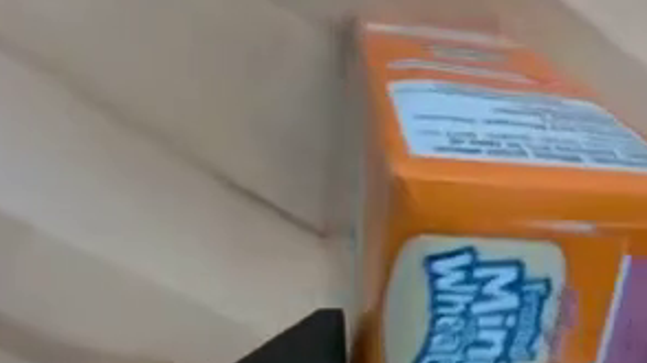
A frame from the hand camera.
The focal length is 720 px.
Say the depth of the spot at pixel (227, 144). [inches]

about 8.3 inches

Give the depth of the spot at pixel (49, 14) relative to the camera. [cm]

about 20.1 centimeters

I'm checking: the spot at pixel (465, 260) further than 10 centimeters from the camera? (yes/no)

no

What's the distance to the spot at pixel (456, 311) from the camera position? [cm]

about 8.8 centimeters

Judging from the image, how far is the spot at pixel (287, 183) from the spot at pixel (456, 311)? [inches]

about 5.1 inches

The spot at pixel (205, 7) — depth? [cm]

about 19.8 centimeters

